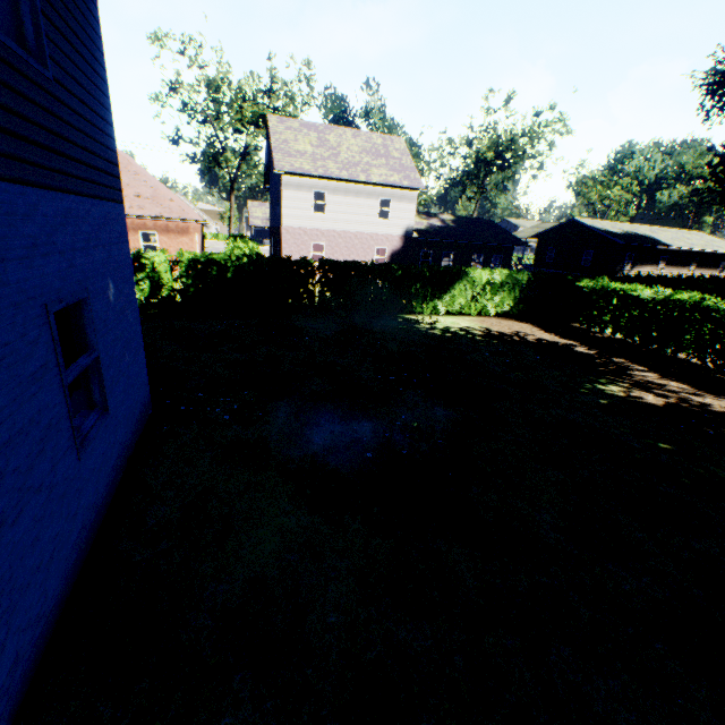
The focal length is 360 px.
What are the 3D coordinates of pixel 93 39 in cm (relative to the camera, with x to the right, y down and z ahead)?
(-338, -406, 455)

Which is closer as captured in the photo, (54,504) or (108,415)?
(54,504)

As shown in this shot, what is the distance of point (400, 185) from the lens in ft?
88.6

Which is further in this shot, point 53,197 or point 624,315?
point 624,315

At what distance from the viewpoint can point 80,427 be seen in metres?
4.16

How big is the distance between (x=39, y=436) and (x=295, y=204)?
25351 mm

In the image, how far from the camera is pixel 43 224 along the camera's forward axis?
317 centimetres

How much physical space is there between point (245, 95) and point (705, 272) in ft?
173

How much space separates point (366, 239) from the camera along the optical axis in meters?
27.8

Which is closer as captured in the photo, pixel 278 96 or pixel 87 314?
pixel 87 314

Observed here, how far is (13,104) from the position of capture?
2.80 m

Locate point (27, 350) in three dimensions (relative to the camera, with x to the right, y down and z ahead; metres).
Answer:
(-2.64, -0.09, 2.86)

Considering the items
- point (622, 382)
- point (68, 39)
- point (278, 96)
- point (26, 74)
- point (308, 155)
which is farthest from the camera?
point (278, 96)

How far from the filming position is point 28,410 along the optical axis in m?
2.84

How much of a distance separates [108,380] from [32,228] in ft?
6.94

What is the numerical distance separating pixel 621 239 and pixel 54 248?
43.2 metres

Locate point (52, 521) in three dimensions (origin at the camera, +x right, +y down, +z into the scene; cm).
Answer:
(-266, 137, 312)

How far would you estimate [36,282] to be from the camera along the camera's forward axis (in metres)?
3.03

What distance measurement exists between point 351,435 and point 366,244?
23.9 m

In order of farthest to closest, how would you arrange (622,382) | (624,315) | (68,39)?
(624,315), (622,382), (68,39)

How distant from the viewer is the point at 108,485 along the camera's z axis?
4422 millimetres

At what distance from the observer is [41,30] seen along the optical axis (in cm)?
326

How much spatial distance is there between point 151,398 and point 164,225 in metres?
20.7
